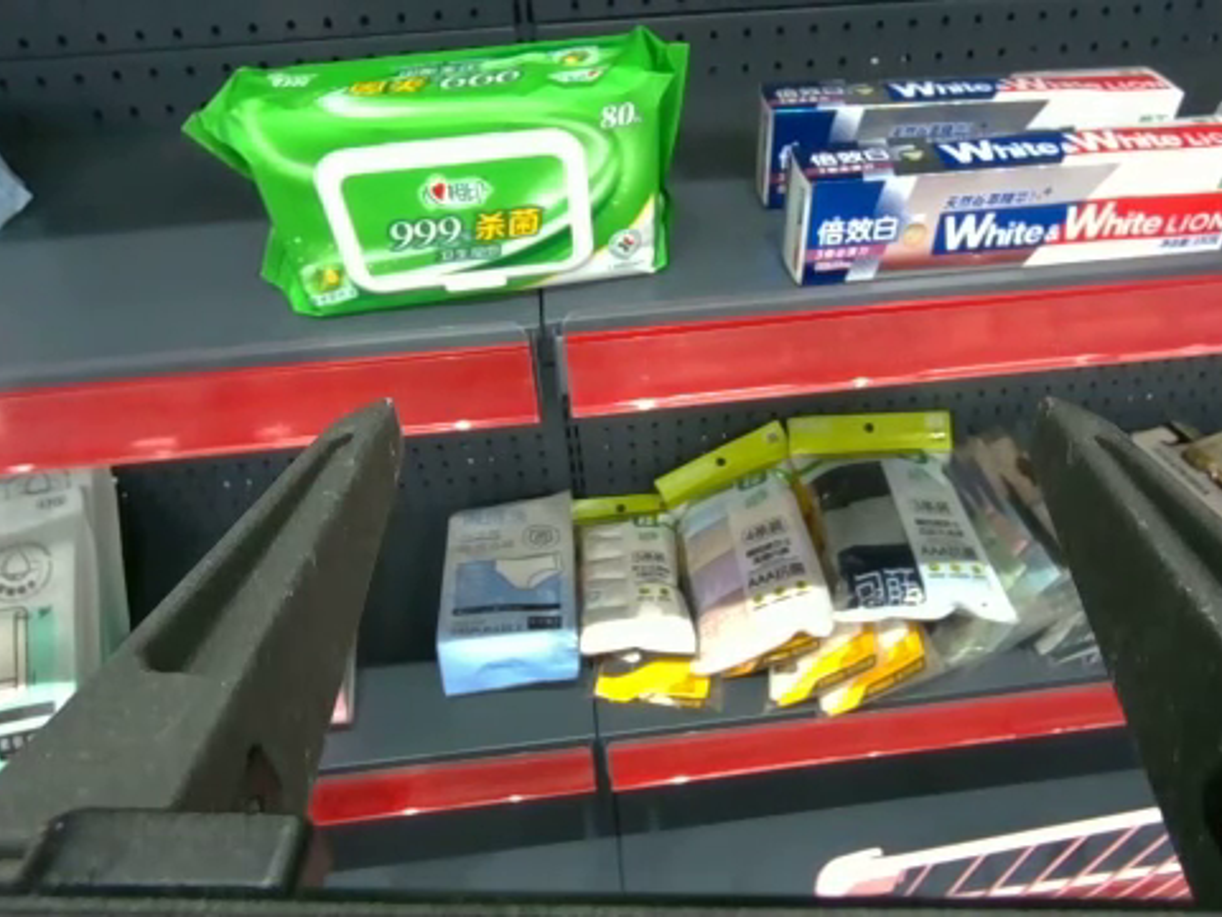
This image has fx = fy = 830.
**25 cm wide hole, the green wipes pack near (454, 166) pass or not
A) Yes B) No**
A

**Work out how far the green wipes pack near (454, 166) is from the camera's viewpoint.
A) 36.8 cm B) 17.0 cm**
A

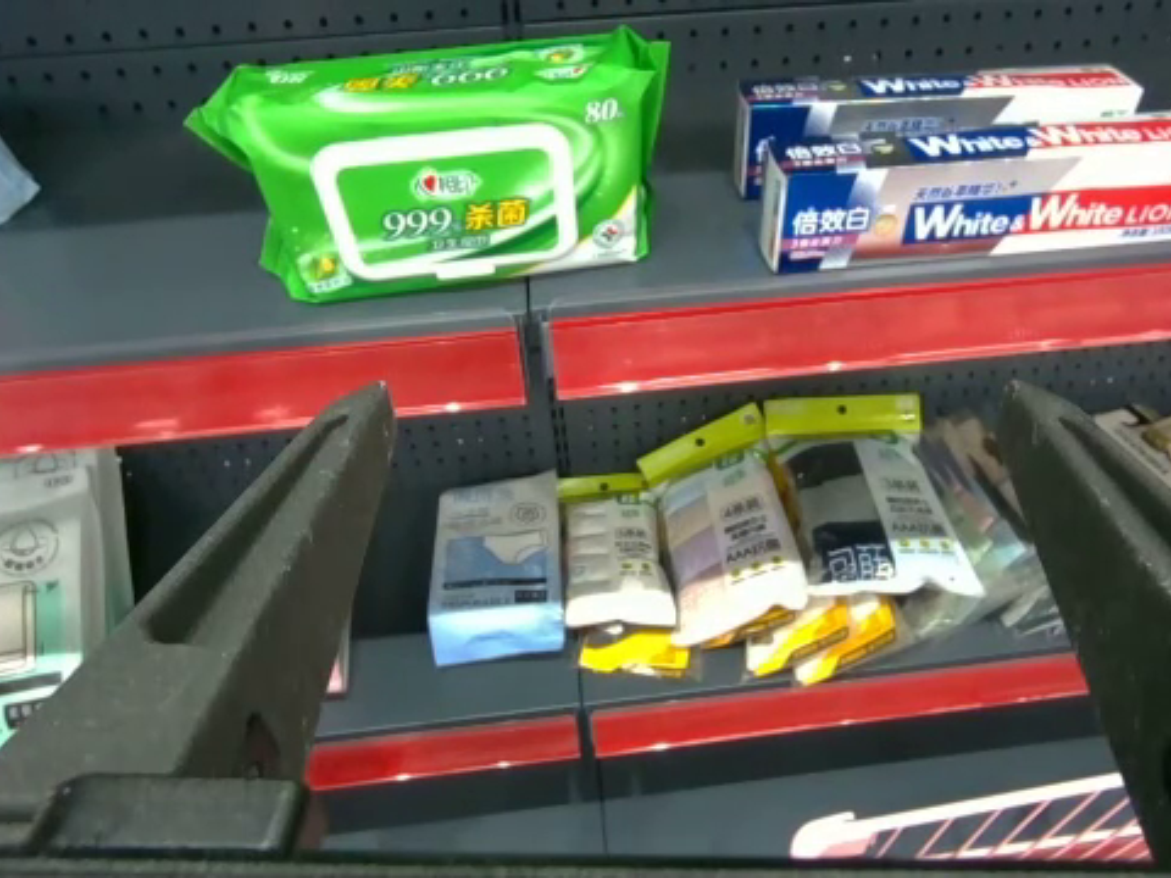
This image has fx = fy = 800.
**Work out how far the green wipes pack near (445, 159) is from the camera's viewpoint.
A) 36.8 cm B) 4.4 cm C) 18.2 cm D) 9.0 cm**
A

